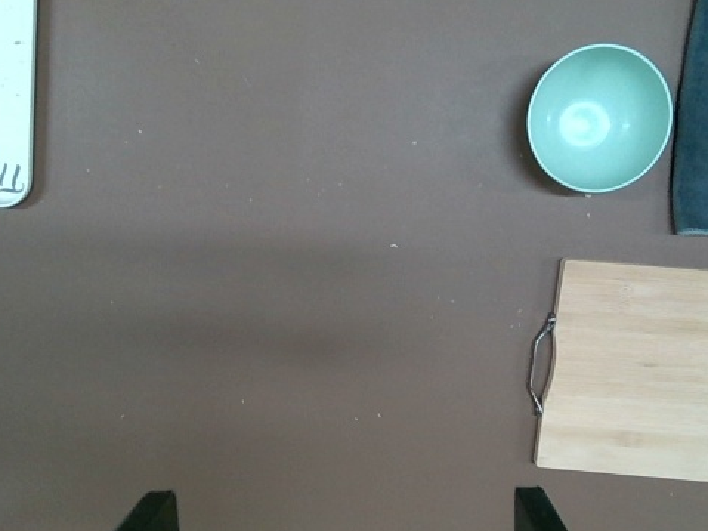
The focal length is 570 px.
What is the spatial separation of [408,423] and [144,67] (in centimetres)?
47.4

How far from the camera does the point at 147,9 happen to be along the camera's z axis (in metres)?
0.600

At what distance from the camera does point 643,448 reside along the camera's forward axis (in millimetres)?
603

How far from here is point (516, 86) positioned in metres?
0.572

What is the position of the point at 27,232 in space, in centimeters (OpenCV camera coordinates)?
(-35.8, -3.5, 64.8)

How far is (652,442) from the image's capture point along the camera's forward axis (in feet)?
1.971

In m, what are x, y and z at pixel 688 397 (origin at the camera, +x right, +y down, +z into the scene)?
(0.361, 0.142, 0.589)

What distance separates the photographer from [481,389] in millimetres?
623

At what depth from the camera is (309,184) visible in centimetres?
60.8

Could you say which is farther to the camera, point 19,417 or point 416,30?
point 19,417

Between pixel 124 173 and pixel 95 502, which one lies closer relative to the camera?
pixel 124 173

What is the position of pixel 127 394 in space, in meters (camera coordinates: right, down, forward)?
(-0.260, 0.149, 0.666)

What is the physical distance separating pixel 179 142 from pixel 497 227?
0.345m

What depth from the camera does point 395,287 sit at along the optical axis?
0.616 meters

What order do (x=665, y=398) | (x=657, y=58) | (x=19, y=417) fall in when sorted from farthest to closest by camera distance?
(x=19, y=417) → (x=665, y=398) → (x=657, y=58)

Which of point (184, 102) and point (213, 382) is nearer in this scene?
point (184, 102)

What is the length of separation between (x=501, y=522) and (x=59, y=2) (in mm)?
740

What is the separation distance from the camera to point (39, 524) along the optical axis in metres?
0.707

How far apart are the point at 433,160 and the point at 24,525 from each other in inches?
26.00

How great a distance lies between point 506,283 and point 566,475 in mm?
234

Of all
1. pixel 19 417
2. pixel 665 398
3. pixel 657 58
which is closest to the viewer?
pixel 657 58

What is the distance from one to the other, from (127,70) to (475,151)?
1.209ft

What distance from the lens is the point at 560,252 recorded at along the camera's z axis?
592mm
